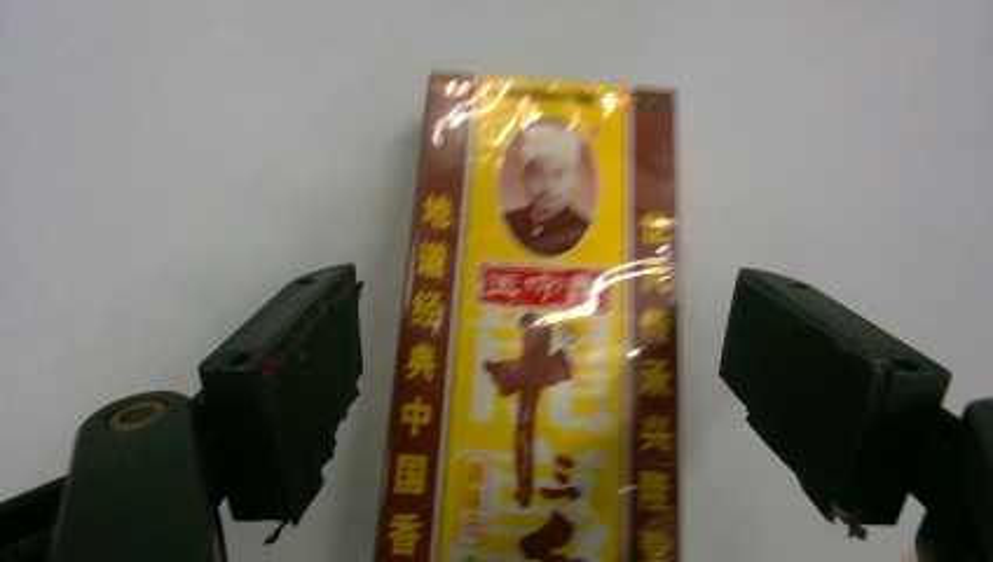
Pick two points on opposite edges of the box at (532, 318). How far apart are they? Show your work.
True size: about 5.6 cm
Edges: (403, 318), (675, 318)
Size in the image = 675 - 403 = 272 px
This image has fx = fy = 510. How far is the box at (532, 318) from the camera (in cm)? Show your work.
Distance from the camera = focal length * true size / size in the image = 510 * 5.6 / 272 = 10.5 cm
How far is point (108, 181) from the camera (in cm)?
13.6
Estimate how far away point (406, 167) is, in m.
0.14
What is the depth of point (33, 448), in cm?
11.9
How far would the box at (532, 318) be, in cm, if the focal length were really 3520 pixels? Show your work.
Distance from the camera = focal length * true size / size in the image = 3520 * 5.6 / 272 = 72.5 cm
